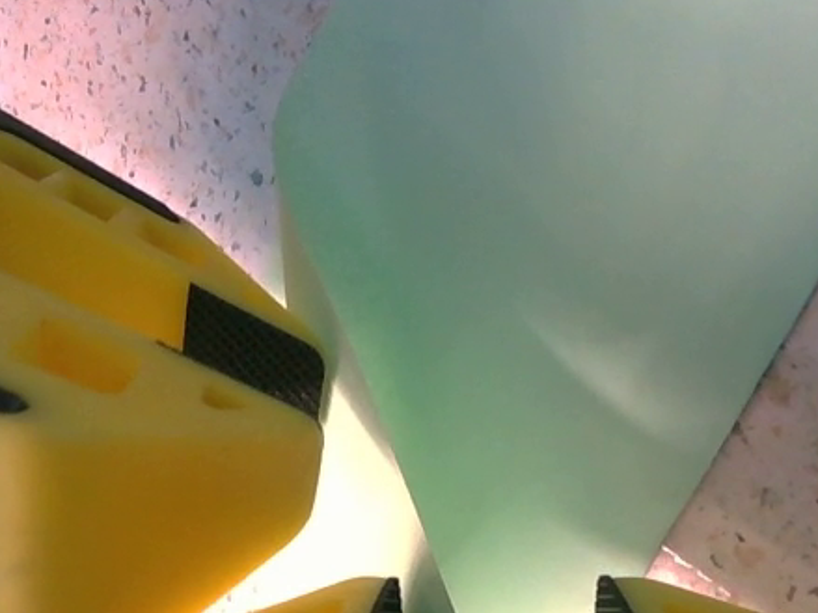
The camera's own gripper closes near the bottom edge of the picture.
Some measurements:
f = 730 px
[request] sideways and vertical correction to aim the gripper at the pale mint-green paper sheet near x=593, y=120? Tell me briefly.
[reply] Approximately 1.4 cm to the right and 5.4 cm up.
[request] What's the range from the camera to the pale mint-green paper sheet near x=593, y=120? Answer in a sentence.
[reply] I'd say 10.4 cm.
